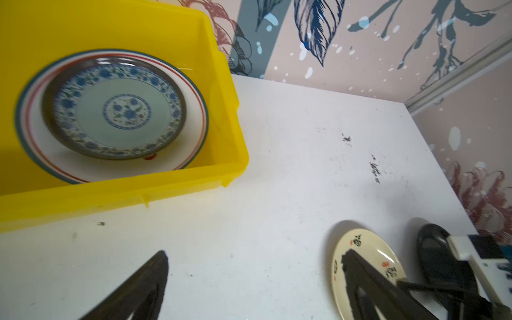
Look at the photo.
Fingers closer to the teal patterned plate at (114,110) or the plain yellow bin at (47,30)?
teal patterned plate
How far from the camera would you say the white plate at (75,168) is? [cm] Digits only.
18.8
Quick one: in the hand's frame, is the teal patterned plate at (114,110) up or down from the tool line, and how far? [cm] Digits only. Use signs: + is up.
3.1
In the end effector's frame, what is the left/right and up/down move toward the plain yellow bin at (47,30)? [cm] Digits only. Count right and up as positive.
(-24.6, 11.7)
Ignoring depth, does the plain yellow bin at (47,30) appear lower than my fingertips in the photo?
no
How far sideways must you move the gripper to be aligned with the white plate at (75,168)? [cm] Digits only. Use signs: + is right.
-18.6
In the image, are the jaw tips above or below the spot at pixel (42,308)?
above
